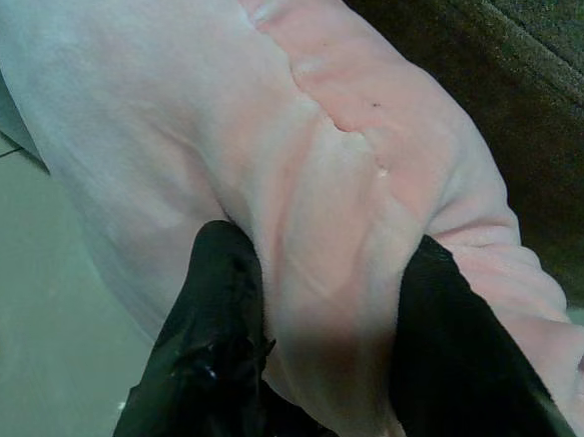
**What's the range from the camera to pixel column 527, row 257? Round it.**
About 0.13 m from the camera.

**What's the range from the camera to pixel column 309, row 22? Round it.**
About 0.09 m from the camera.

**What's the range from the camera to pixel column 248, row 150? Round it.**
About 0.08 m from the camera.

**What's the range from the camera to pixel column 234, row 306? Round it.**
About 0.06 m from the camera.

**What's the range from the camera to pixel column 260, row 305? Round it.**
About 0.07 m from the camera.

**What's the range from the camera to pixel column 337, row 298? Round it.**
About 0.07 m from the camera.

